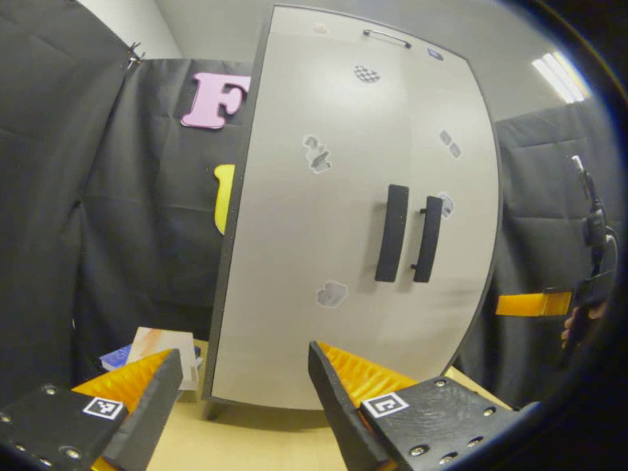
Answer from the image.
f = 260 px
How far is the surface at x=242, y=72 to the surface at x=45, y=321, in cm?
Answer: 143.1
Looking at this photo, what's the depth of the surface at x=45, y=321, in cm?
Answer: 45.2
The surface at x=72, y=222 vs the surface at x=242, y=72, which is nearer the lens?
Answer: surface at x=72, y=222
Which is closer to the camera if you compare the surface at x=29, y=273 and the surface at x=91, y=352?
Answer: surface at x=29, y=273
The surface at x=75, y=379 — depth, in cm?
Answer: 54.7
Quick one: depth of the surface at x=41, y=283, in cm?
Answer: 45.6
